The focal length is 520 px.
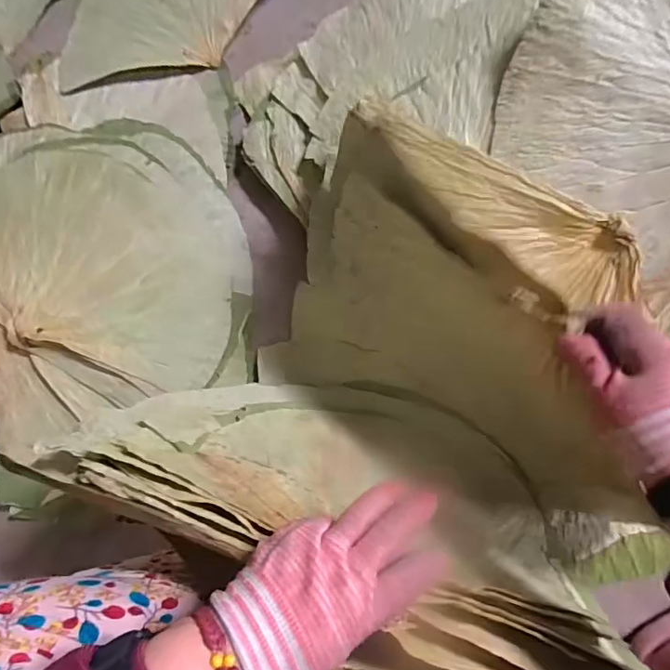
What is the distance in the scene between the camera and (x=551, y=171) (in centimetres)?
50.7

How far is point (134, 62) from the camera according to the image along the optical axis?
699 millimetres

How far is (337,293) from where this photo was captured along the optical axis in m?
0.573

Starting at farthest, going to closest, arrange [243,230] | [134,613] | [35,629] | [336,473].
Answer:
[243,230], [336,473], [134,613], [35,629]

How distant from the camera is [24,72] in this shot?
0.715 m

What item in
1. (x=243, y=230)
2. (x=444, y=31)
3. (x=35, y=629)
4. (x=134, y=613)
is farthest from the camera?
(x=243, y=230)

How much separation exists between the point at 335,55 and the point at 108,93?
29.7cm

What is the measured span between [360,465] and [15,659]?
1.011 feet

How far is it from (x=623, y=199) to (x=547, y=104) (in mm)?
110

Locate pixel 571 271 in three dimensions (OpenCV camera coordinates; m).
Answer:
(0.224, -0.055, 0.510)

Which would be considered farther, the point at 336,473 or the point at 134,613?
the point at 336,473

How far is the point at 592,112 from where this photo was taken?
19.37 inches

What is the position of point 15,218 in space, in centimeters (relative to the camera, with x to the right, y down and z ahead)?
(-39.1, -13.6, 64.6)

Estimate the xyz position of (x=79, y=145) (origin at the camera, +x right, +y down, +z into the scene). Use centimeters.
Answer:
(-31.1, -22.3, 65.6)

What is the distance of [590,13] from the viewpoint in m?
0.485

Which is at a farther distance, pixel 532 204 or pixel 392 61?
pixel 392 61

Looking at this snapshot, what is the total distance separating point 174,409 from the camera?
1.639 feet

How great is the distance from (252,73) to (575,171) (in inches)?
15.92

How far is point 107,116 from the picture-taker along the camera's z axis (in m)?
0.676

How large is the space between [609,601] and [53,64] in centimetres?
92.6

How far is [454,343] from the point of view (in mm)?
552

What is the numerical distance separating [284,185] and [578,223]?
31.7 cm
